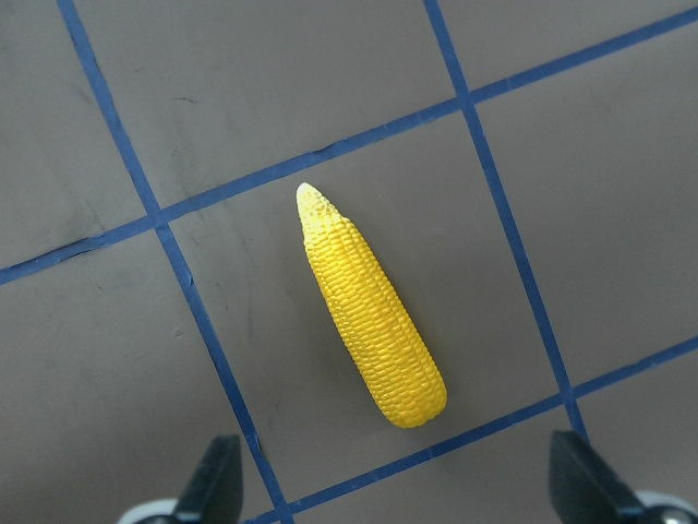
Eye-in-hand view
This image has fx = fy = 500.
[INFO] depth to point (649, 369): 0.396 m
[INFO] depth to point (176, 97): 0.353 m
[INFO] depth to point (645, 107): 0.378 m
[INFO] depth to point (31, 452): 0.367 m
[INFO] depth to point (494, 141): 0.372 m
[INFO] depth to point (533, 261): 0.382 m
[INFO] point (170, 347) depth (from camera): 0.368 m
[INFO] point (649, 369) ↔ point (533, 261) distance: 0.129 m
